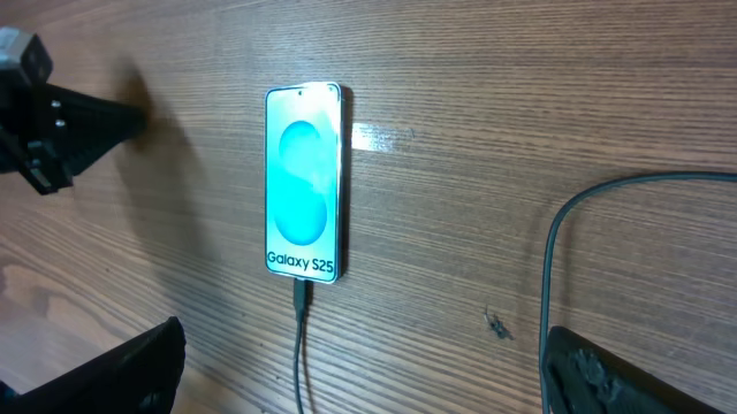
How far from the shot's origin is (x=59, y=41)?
0.436 meters

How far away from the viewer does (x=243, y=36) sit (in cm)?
31.0

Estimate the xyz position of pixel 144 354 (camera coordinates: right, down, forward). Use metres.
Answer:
(-0.046, 0.031, 0.078)

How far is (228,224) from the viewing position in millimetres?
331

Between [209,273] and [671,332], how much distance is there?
342mm

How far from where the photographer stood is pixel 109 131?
0.328 metres

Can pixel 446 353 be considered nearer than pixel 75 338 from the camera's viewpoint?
Yes

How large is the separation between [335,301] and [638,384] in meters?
0.236

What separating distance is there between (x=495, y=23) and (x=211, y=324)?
0.339 m

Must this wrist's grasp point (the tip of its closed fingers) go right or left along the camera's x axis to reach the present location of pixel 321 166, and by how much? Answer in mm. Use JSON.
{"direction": "left", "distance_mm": 31}

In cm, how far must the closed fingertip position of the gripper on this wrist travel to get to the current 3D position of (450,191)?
16.2

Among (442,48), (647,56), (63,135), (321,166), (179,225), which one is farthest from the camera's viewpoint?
(179,225)

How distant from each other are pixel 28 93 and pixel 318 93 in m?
0.233

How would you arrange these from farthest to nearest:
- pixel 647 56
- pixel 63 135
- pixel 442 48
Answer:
pixel 63 135 > pixel 442 48 > pixel 647 56

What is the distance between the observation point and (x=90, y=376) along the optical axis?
2.54 inches

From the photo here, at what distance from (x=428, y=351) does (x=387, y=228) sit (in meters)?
0.089

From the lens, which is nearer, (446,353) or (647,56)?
(647,56)

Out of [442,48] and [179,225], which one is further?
[179,225]

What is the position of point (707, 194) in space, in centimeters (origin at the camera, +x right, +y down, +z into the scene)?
(17.0, -0.6, 18.4)

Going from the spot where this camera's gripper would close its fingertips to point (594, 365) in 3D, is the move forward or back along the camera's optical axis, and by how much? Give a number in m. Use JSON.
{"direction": "back", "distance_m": 0.020}

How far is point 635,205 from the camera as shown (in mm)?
197

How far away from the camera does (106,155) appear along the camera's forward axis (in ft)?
1.338

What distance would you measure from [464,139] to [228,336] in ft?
0.882

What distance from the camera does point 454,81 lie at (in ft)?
0.772

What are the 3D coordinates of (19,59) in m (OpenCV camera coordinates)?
(-0.282, -0.120, 0.302)

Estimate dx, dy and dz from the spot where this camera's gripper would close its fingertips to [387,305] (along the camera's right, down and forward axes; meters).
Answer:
(0.016, 0.036, 0.172)

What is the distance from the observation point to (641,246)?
197 millimetres
